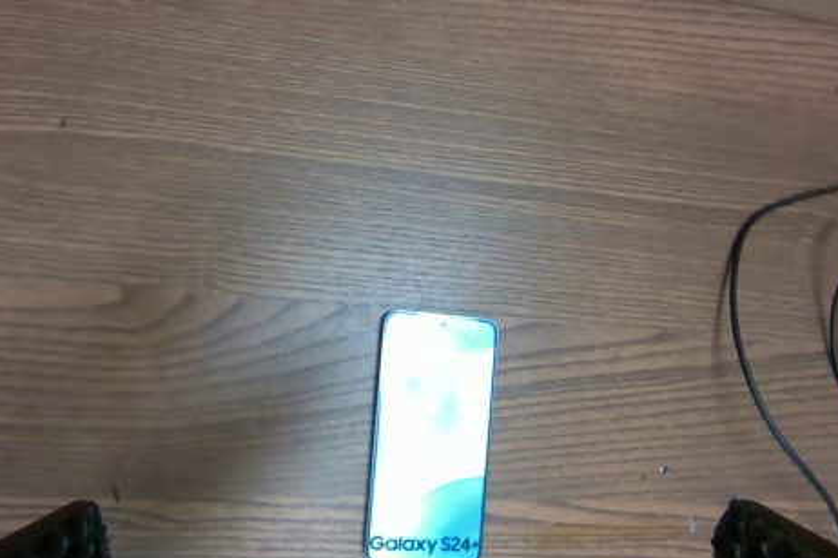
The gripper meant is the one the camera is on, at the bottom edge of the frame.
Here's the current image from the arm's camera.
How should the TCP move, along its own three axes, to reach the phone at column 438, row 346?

Right 28 mm, then down 104 mm, then forward 260 mm.

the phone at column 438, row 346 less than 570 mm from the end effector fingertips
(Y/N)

Y.

